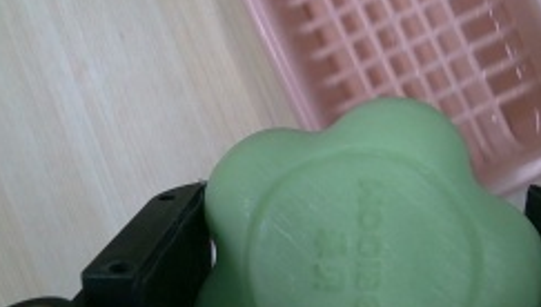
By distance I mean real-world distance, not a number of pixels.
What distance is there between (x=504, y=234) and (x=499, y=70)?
10.0 cm

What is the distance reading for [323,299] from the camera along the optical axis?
71 mm

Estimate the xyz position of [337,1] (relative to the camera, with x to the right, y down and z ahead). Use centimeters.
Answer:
(2.3, -5.1, 16.3)

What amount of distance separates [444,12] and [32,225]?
0.169 metres

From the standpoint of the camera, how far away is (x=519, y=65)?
151mm

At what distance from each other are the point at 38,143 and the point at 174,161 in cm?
5.3

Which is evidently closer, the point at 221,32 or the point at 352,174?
the point at 352,174

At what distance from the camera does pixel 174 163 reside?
18.5 centimetres

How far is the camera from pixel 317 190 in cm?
7.3

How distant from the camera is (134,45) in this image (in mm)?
189

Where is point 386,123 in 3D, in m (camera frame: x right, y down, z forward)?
(0.019, -0.005, 0.076)

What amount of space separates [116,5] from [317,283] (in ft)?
0.507

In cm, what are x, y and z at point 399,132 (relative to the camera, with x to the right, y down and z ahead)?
(2.0, -0.3, 7.5)

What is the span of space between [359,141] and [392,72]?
9.3 centimetres

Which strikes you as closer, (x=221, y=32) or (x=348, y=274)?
(x=348, y=274)

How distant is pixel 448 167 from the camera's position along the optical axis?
0.239ft

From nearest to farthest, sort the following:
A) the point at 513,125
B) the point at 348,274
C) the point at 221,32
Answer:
the point at 348,274 → the point at 513,125 → the point at 221,32

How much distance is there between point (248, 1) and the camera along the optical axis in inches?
5.91

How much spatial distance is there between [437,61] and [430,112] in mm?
88

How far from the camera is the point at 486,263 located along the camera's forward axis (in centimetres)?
6.9

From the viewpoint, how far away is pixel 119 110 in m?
0.189

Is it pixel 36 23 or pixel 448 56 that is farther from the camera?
pixel 36 23

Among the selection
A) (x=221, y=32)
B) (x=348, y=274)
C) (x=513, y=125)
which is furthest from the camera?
(x=221, y=32)
